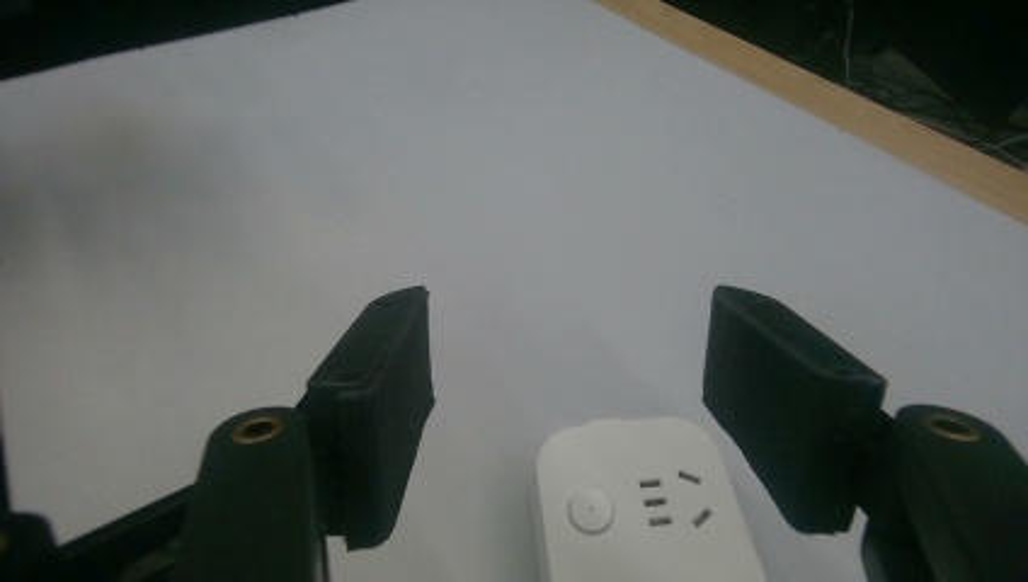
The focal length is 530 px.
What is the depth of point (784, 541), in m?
0.20
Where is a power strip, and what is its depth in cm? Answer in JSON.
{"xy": [636, 512], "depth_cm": 17.4}
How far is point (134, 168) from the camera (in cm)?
33.2
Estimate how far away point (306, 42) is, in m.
0.45
